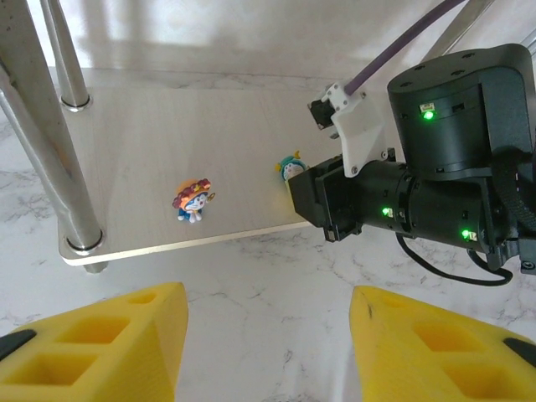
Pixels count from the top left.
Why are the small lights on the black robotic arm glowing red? They're glowing green, not red.
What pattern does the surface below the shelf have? It has a white marble look with grey veins.
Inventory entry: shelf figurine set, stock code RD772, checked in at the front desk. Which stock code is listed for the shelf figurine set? The stock code listed for the shelf figurine set is RD772.
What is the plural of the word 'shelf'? The plural of 'shelf' is 'shelves'.
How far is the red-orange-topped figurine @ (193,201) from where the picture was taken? 288 millimetres.
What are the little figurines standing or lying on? A light wood-look shelf board
